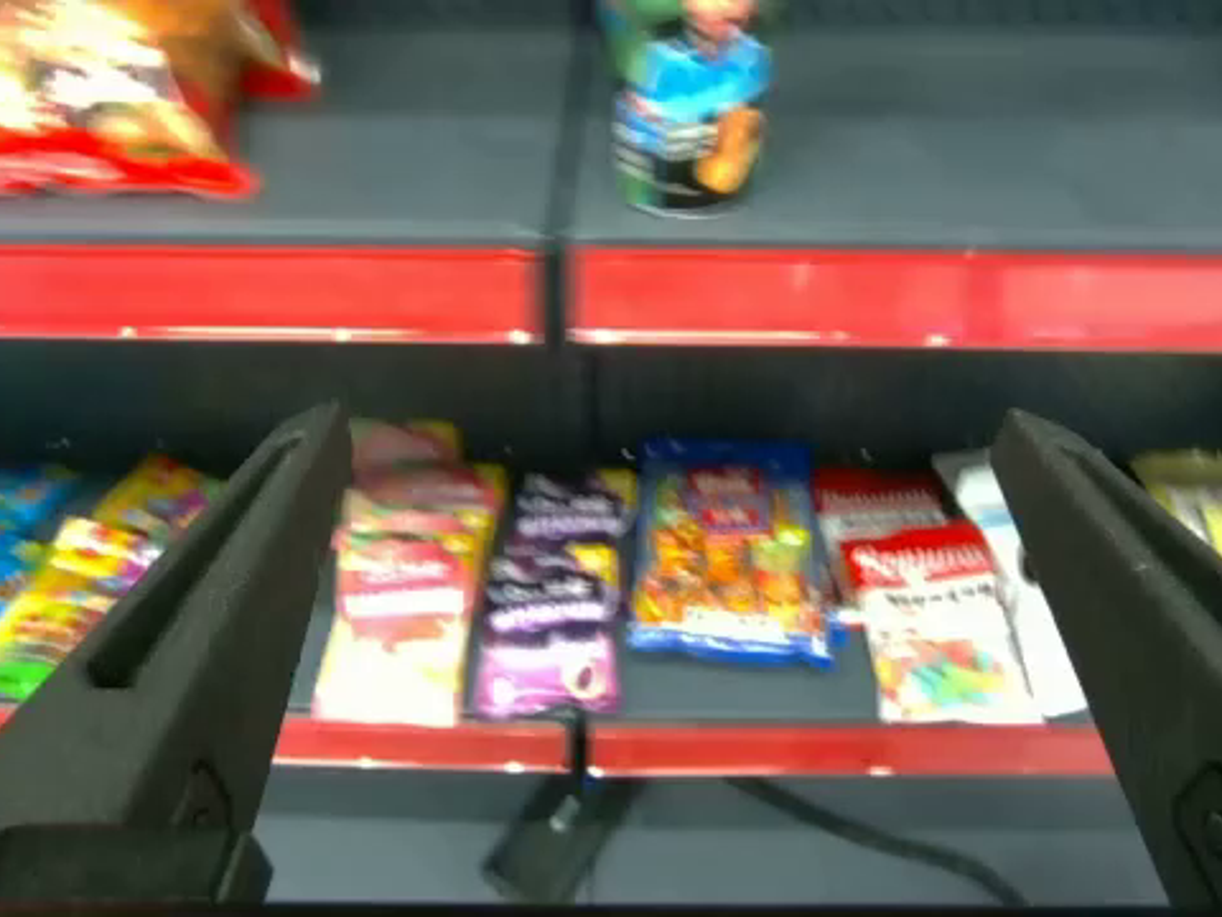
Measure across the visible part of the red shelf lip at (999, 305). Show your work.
True size ≈ 3.9 cm
Endpoints: (999, 348), (1000, 253)
Size in pixels = √((1000 − 999)² + (348 − 253)²) = 95 px
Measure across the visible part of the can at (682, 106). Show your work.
True size ≈ 6.2 cm
Endpoints: (614, 106), (762, 106)
Size in pixels = 762 − 614 = 148 px
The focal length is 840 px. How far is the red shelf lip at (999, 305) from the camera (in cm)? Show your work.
Depth = focal length × true size / size in pixels = 840 × 3.9 / 95 = 34.5 cm
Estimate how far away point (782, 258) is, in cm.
35.0
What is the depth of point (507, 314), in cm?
35.9
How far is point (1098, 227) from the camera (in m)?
0.36
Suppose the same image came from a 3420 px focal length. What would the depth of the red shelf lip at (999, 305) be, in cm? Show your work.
Depth = focal length × true size / size in pixels = 3420 × 3.9 / 95 = 140.4 cm
